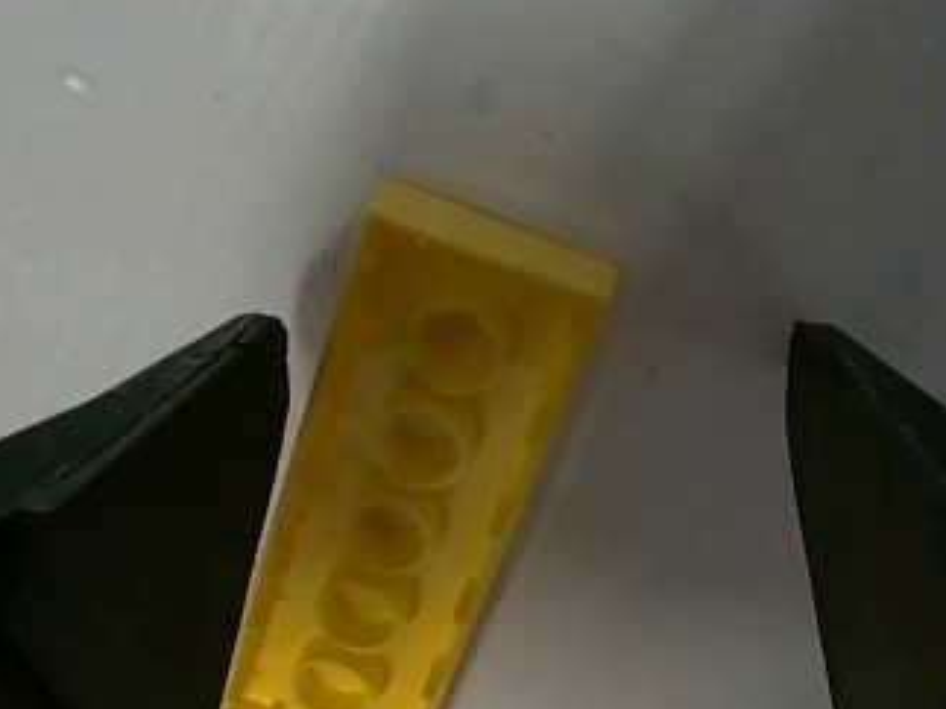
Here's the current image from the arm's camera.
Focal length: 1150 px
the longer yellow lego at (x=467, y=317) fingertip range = 1.0 centimetres
